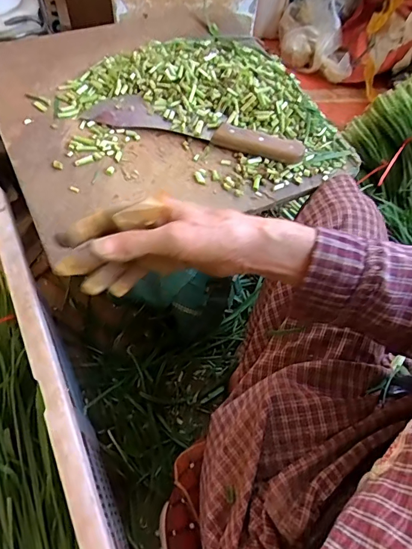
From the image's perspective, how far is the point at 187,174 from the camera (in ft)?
1.689

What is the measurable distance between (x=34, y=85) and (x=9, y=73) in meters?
0.038

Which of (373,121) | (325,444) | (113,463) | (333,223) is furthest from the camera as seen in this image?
(373,121)

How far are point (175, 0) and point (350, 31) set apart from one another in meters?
1.136

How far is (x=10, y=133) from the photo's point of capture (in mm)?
512

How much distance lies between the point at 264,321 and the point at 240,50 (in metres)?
0.405

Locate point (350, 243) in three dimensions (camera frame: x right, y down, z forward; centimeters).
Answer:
(11.4, -2.4, 31.4)

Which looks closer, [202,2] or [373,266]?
[373,266]

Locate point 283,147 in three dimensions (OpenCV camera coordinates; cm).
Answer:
(10.1, -16.7, 52.4)

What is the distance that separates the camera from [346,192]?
495mm

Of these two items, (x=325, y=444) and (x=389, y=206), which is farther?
(x=389, y=206)

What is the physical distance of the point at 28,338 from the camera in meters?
0.423

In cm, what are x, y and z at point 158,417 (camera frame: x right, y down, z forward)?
(-8.6, 25.8, 72.0)

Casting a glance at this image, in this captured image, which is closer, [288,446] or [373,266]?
[373,266]

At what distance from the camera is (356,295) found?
1.051 ft

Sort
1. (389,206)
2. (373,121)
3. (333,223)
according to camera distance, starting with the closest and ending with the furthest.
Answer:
1. (333,223)
2. (389,206)
3. (373,121)

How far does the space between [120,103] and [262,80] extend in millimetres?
203

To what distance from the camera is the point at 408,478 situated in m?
0.212

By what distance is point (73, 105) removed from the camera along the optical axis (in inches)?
21.49

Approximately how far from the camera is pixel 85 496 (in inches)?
13.86

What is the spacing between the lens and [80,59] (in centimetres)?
60.7

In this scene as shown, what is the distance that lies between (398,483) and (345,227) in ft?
0.973

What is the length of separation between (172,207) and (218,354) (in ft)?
1.746
